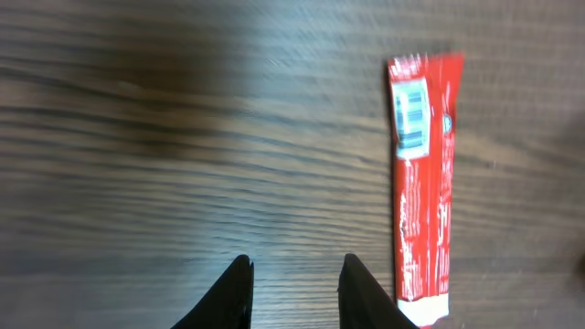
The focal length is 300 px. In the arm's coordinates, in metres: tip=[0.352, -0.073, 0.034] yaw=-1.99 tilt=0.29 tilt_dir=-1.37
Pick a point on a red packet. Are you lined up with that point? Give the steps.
Red packet: at (425, 76)
Going straight down, the gripper lands at: (269, 212)
Offset right in the image ~ 0.066 m
Offset up in the image ~ 0.060 m
Image right, in the arm's axes = (cos(yaw), sin(yaw)) = (cos(-1.99), sin(-1.99)) = (-0.407, -0.913)
Image up, in the arm's axes = (-sin(yaw), cos(yaw)) = (0.913, -0.407)
Move = offset right * image right + offset up * image up = 0.066 * (-0.407, -0.913) + 0.060 * (0.913, -0.407) = (0.028, -0.085) m
Target = tip + move = (0.352, -0.073) + (0.028, -0.085) = (0.380, -0.158) m
Distance to move = sqrt(0.028**2 + (-0.085)**2) = 0.089 m
Lined up (within 0.02 m)? 0.089 >= 0.02, so no
